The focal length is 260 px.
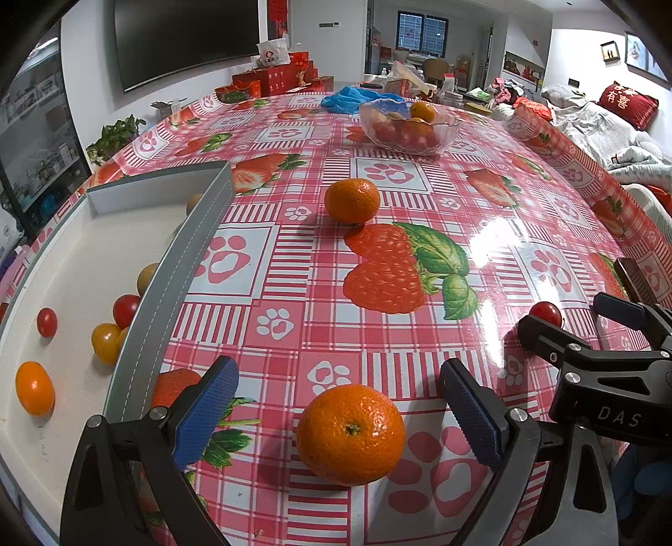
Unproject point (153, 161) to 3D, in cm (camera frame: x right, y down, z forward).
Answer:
(-28.1, -19.1, 28.7)

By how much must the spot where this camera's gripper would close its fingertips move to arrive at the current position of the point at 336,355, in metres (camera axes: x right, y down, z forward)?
(-0.001, -0.002, -0.008)

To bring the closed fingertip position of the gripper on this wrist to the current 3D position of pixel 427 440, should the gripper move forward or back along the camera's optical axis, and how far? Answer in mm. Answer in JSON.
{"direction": "back", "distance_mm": 35}

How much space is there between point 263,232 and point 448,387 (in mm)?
153

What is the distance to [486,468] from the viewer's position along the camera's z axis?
3.30 inches

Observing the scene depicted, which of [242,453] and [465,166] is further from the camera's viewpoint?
[465,166]

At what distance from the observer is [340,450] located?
0.226 ft

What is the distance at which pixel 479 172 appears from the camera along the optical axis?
256 millimetres

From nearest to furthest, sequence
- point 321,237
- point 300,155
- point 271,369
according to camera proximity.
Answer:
point 271,369 < point 321,237 < point 300,155

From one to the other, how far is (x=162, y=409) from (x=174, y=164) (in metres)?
0.342

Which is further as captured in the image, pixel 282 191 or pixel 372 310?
pixel 282 191

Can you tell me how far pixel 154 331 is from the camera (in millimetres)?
106

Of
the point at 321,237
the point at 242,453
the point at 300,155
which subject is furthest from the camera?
the point at 300,155

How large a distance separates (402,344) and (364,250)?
6.9cm

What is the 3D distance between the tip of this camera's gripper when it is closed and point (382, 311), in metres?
0.033

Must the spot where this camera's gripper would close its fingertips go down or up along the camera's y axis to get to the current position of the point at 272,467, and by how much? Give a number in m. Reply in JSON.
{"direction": "down", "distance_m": 0.042}

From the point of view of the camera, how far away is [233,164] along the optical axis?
25.2 cm

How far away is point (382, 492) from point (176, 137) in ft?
1.768

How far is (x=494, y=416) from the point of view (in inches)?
2.48

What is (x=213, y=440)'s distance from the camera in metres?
0.093

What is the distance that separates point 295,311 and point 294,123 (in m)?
0.346

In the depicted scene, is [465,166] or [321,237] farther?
[465,166]

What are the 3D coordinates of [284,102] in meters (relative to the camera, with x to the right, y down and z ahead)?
(-0.119, -0.409, 0.458)

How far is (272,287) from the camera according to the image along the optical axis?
0.147m

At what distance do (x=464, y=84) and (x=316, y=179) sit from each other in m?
6.262

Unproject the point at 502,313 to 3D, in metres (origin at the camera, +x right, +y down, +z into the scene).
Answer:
(0.101, 0.016, 0.137)

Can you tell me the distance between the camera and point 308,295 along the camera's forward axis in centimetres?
14.4
